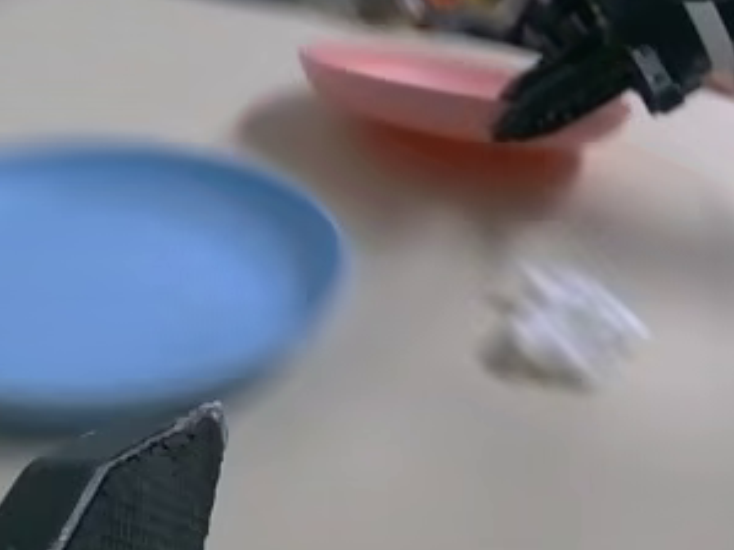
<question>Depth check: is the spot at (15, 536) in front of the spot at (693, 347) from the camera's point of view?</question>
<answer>yes</answer>
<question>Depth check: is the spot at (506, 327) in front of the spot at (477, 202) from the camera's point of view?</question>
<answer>yes</answer>
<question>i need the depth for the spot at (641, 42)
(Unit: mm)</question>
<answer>The depth is 432 millimeters.</answer>
